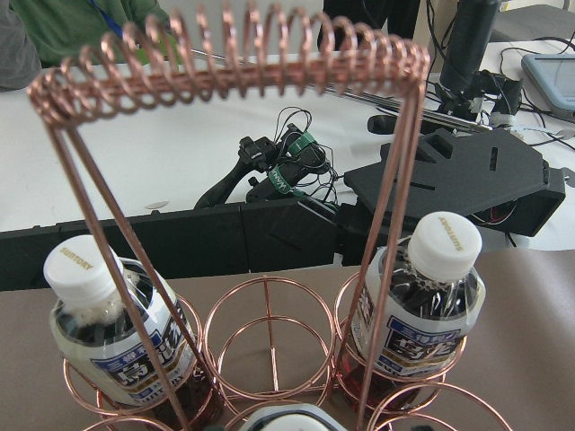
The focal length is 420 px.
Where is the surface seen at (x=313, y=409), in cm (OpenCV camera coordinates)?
(1.1, 8.2, 18.0)

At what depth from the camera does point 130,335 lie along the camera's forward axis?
8.05 inches

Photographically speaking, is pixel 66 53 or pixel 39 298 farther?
pixel 66 53

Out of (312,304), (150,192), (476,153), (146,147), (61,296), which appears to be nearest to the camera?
(61,296)

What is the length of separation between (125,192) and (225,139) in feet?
0.668

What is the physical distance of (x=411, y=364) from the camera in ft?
0.775

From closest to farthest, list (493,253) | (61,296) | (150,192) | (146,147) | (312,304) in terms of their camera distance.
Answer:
(61,296), (312,304), (493,253), (150,192), (146,147)

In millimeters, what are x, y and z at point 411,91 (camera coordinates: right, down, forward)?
(30, -31, 102)

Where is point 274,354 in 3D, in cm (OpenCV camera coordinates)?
(-1.2, 12.4, 38.0)

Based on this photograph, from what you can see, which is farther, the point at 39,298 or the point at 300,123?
the point at 300,123

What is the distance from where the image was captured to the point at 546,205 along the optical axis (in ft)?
1.726

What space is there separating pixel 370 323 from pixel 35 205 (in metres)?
0.629

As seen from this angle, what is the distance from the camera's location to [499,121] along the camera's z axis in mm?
695

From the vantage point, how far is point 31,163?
2.415ft

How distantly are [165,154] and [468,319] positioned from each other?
25.21 inches

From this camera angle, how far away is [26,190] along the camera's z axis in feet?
2.263

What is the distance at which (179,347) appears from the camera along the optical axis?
0.243 meters

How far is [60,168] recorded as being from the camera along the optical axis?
0.727 metres

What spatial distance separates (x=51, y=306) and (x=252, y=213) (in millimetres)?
222

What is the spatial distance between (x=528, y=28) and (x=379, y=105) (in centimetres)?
153.0

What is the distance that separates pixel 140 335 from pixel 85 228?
1.033ft

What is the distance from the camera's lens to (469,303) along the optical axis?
0.209 meters

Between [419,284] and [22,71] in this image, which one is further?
[22,71]
